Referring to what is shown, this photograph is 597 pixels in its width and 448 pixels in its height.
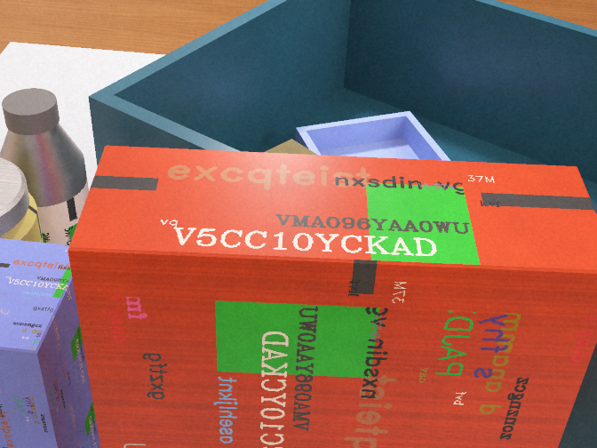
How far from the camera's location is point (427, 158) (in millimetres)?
677

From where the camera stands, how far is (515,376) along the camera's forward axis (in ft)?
0.977

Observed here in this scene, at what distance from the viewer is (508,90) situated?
68.6 cm

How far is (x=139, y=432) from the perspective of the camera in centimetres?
32.1

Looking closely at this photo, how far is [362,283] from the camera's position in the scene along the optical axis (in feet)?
0.893

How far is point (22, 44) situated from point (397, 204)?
0.642 metres

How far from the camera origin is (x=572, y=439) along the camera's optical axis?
0.431 metres

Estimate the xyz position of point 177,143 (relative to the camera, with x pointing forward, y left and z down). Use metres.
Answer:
(0.499, 0.071, -0.047)

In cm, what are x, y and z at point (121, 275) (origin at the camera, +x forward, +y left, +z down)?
(27.2, 5.6, 1.6)

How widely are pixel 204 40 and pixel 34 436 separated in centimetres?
31.0

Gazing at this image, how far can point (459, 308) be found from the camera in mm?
278

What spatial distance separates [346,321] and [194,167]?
0.077 meters

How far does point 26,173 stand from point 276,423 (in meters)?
0.249

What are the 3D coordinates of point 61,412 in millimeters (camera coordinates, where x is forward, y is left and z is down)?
(385, 106, 84)

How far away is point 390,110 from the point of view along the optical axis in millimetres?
756

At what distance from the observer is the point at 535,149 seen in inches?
27.50

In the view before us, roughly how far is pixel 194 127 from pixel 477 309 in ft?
1.226
